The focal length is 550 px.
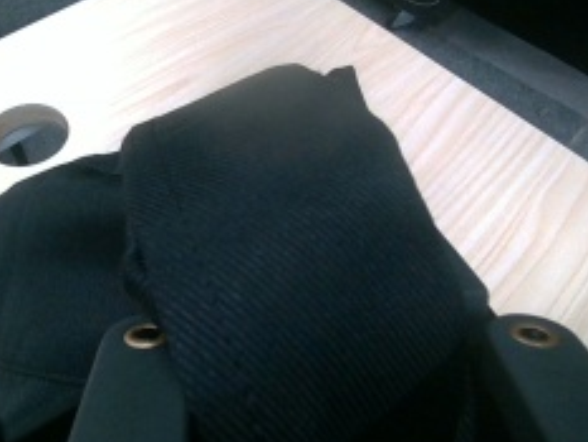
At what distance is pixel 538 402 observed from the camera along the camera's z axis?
0.205 ft

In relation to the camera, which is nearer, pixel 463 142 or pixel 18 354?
pixel 18 354

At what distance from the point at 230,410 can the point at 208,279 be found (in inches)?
0.67

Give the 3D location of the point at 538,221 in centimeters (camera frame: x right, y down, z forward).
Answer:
(14.5, 0.0, 33.6)

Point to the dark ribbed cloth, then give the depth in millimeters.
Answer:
(278,223), 80 millimeters

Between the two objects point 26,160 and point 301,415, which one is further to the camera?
point 26,160

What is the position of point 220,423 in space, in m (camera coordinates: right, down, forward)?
(-0.009, 0.024, 0.064)

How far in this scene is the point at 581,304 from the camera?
1.014 ft

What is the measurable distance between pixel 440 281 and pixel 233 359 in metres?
0.03

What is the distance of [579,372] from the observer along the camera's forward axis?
0.226 ft

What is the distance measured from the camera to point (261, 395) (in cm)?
6.6

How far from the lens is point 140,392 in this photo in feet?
0.21

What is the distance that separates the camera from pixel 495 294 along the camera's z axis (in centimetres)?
30.5

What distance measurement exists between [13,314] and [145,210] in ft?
0.22

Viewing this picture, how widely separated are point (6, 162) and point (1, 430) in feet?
1.01

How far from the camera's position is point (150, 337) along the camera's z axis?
79 millimetres

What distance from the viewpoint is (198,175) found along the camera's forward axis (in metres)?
0.09

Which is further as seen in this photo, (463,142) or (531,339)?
(463,142)
